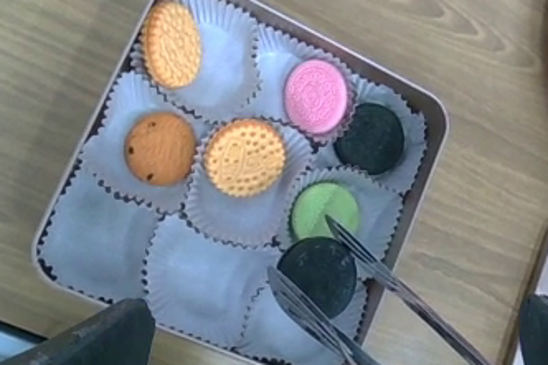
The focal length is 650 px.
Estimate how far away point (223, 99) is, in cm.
39.4
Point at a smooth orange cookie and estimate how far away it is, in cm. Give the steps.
Pixel: (245, 157)
Opposite edges: (208, 175), (281, 139)
Span in the image = sqrt((281 - 208)^2 + (175 - 139)^2) = 81 px
Physical span ≈ 4.7 cm
Depth = focal length * physical span / span in the image = 650 * 4.7 / 81 = 37.7 cm
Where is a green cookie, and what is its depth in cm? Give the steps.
Pixel: (322, 199)
Opposite edges: (293, 212), (359, 207)
Span in the image = sqrt((359 - 293)^2 + (212 - 207)^2) = 66 px
Physical span ≈ 4.3 cm
Depth = focal length * physical span / span in the image = 650 * 4.3 / 66 = 42.3 cm
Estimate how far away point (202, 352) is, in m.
0.393
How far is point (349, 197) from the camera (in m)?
0.405
